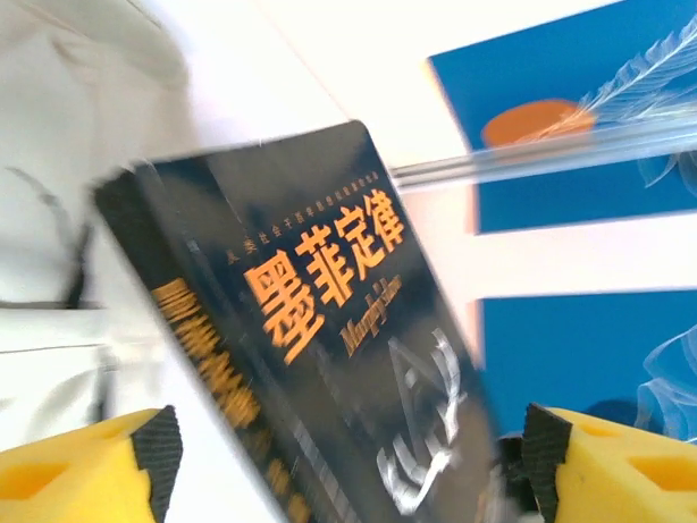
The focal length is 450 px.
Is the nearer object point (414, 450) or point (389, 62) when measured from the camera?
point (414, 450)

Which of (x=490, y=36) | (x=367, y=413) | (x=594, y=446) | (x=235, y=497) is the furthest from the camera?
(x=490, y=36)

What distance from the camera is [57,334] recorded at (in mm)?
233

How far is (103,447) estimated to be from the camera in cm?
7.3

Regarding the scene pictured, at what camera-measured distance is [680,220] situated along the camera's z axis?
0.637 metres

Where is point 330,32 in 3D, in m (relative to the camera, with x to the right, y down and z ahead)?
(-0.021, -0.270, 0.523)

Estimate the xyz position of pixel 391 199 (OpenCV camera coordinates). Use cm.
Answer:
(2.0, -2.9, 21.1)

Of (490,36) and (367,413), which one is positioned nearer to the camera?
(367,413)

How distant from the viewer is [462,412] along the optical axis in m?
0.202

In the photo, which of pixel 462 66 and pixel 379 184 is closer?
pixel 379 184

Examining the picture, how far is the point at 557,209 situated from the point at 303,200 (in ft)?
2.188

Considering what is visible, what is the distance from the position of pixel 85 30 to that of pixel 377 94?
0.424 m

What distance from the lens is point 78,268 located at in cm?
24.6

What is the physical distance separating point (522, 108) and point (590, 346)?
0.359 meters

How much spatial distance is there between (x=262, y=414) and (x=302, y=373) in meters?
0.018

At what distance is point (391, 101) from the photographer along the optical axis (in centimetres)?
63.9

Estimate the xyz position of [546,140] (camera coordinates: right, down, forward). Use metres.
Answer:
(0.318, -0.195, 0.717)

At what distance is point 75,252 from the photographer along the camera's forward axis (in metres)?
0.244

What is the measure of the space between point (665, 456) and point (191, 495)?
334 mm

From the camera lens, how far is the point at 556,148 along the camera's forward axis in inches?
28.18

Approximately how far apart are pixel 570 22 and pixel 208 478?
1.909 feet

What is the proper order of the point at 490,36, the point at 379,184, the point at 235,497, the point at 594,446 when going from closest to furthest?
the point at 594,446, the point at 379,184, the point at 235,497, the point at 490,36

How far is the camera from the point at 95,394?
24.3 centimetres
